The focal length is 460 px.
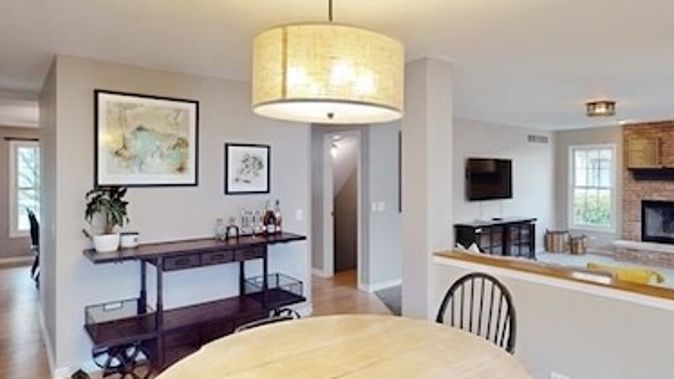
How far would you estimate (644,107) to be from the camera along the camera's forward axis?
527 centimetres

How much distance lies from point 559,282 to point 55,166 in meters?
3.53

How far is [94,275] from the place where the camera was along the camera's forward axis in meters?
3.73

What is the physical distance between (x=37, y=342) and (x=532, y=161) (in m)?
7.12

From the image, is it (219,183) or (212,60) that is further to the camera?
(219,183)

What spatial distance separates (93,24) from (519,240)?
6512 millimetres

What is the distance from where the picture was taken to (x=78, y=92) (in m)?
3.56

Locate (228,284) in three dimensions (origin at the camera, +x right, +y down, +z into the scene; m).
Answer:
(-0.92, 0.84, 4.30)

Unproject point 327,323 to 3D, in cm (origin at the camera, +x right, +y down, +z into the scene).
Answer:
(-2, 61, 214)

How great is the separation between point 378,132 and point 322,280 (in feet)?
7.13

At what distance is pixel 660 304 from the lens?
6.86 ft

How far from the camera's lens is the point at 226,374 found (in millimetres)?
1654

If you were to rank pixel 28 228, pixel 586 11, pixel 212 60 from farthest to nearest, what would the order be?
pixel 28 228 > pixel 212 60 > pixel 586 11

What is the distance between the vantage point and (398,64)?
164 centimetres

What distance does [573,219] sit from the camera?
26.2ft

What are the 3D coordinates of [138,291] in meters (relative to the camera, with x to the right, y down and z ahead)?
(-1.53, 0.80, 3.93)

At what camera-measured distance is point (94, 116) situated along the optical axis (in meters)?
3.61

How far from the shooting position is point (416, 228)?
3.29 metres

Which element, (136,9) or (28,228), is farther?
(28,228)

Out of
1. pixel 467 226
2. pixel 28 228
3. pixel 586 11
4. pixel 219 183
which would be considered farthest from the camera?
pixel 28 228

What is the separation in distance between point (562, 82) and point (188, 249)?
3.51 meters

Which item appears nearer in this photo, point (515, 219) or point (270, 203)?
point (270, 203)

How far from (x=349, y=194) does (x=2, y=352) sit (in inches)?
179
